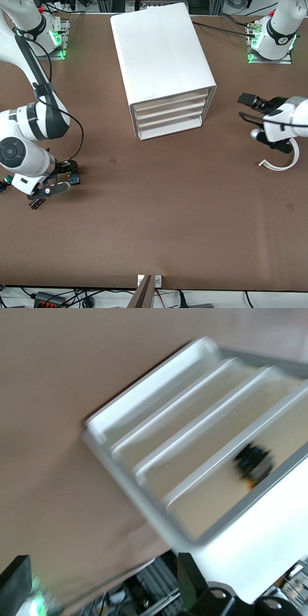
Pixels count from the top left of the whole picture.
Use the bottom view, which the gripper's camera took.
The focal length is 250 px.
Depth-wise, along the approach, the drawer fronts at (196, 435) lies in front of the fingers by 19 cm.
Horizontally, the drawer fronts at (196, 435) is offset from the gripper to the right.
